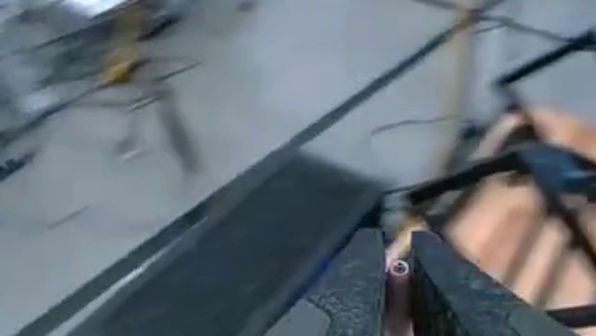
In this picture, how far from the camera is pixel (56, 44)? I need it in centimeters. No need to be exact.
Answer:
roughly 263 centimeters
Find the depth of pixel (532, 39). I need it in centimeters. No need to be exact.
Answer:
roughly 256 centimeters
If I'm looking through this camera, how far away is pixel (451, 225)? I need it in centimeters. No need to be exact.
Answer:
roughly 75 centimeters
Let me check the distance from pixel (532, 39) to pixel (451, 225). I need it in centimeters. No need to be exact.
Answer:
roughly 215 centimeters
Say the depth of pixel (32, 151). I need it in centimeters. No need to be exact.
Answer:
roughly 215 centimeters
